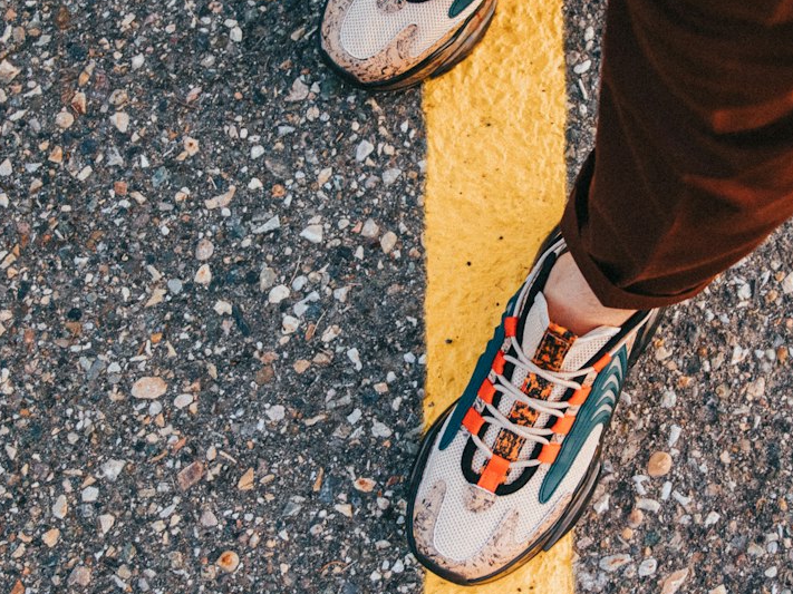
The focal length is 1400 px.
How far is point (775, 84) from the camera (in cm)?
61.8
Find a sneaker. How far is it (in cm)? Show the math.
Position in the image: (520, 438)
Edges: (444, 577), (564, 243)
Apparent size = √((564 − 444)² + (577 − 243)²) = 355 px
Actual size ≈ 24.0 cm
Depth = focal length × actual size / apparent size = 1400 × 24.0 / 355 = 94.6 cm
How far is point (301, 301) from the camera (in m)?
1.02
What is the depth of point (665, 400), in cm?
101.0
